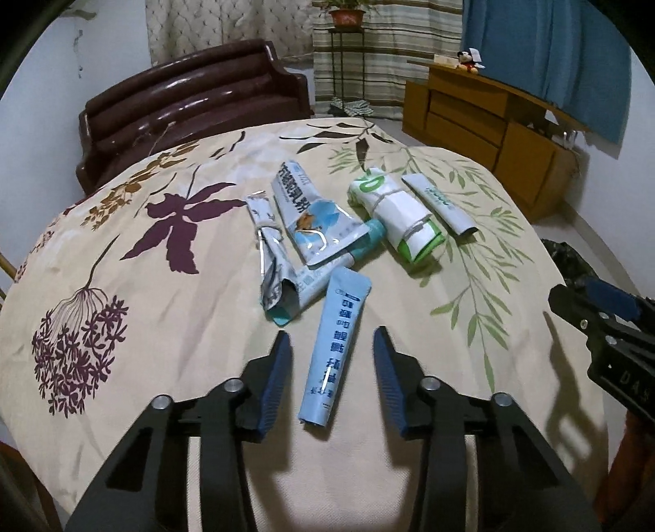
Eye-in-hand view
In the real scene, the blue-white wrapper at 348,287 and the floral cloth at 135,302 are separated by 6.0 in, point to point.
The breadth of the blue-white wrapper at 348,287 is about 0.6 in.
